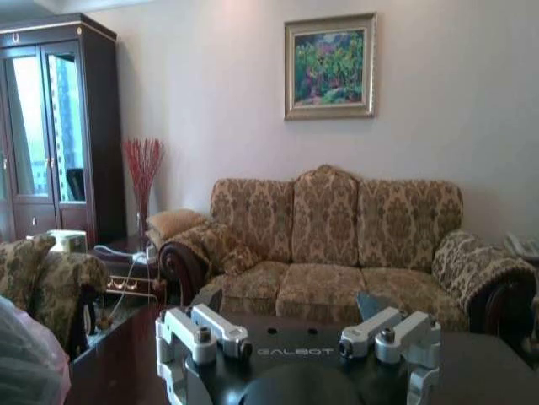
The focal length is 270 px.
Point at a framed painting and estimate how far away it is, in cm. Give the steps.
Location: (330, 52)
Edges: (285, 66), (374, 66)
Size in pixels = 374 - 285 = 89 px
Real size: about 77.7 cm
Distance = focal length * real size / size in pixels = 270 * 77.7 / 89 = 235.7 cm
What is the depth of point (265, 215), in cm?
236.2
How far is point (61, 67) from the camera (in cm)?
259.2
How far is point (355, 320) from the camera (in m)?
1.600
